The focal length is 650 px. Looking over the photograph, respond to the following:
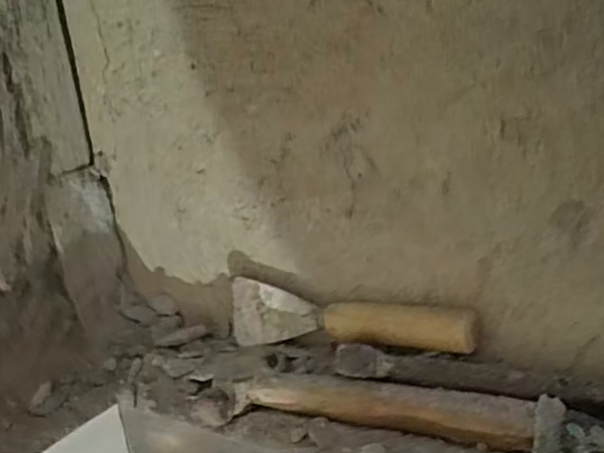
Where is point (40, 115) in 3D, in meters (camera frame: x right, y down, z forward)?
(-0.256, -0.109, 0.627)

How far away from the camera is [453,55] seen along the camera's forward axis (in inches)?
18.05

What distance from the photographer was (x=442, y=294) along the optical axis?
0.515m

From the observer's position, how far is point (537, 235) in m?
0.463

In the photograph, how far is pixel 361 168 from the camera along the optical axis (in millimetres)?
525

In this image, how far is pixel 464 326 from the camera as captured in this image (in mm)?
476

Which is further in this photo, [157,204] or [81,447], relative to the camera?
[157,204]

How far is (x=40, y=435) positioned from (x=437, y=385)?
32.6 centimetres

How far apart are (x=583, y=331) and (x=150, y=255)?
41.6 centimetres

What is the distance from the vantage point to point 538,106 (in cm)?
44.2

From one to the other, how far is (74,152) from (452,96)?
39.2 cm

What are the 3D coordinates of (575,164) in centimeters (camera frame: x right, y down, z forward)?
(17.9, -4.1, 44.0)

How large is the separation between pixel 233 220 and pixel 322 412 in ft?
0.653

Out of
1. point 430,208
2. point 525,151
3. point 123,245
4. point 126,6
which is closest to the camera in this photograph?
point 525,151

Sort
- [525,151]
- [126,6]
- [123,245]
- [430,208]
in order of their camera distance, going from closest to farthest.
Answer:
[525,151] < [430,208] < [126,6] < [123,245]

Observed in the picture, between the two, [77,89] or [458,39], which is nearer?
[458,39]

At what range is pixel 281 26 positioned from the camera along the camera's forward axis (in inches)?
20.57

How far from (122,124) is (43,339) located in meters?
0.225

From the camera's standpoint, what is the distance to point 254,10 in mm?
534

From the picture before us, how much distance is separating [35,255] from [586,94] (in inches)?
19.03

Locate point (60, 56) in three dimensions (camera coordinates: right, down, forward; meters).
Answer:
(-0.243, -0.171, 0.647)

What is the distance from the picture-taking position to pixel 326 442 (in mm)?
487

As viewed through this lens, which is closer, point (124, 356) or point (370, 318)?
point (370, 318)
